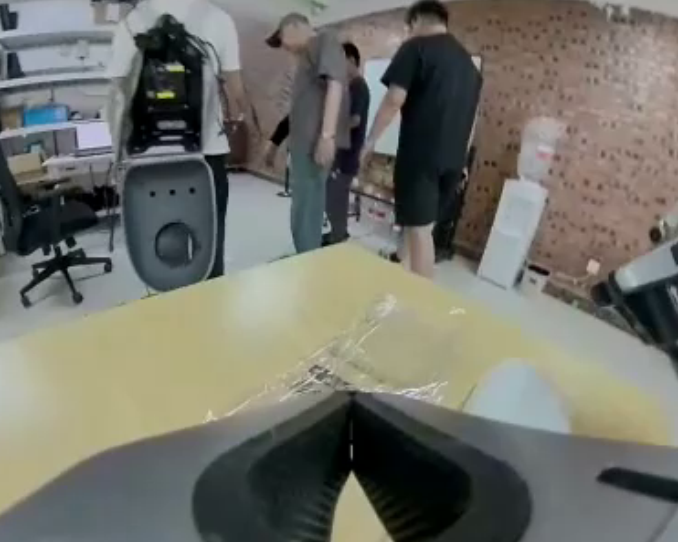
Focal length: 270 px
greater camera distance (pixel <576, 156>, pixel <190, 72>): Pixel <576, 156>.
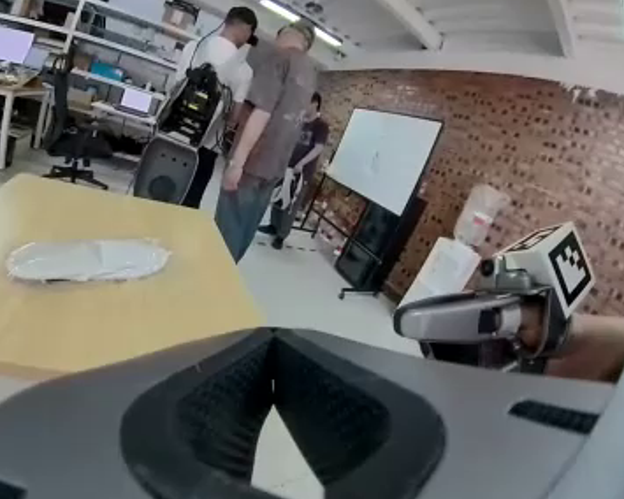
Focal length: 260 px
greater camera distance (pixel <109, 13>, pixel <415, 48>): Pixel <415, 48>.
